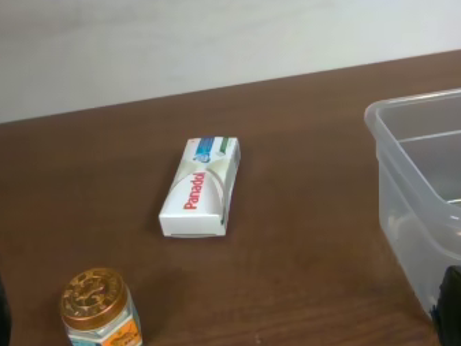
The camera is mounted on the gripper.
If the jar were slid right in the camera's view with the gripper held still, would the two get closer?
yes
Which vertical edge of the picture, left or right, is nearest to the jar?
left
